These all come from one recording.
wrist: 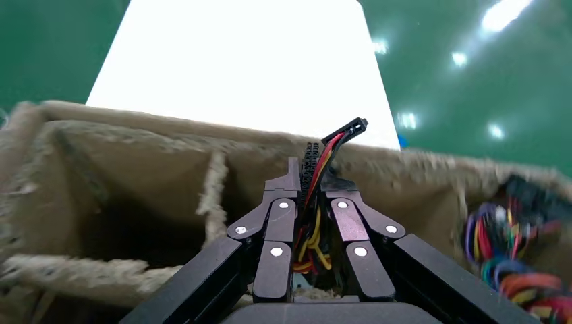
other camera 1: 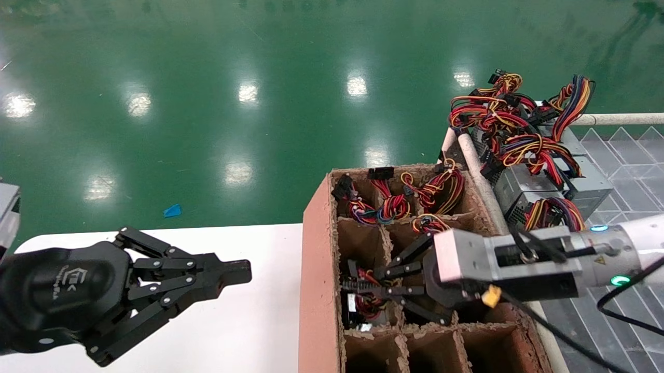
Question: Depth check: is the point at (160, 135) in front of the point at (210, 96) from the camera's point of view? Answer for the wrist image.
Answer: yep

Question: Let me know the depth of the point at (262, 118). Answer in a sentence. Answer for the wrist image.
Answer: The distance from the camera to the point at (262, 118) comes out to 21.9 in.

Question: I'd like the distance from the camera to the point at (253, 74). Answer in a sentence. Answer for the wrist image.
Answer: From where the picture was taken, the point at (253, 74) is about 24.1 in away.

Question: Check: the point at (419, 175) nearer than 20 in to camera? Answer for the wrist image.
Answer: yep

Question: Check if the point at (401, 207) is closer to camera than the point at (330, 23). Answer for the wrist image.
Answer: yep

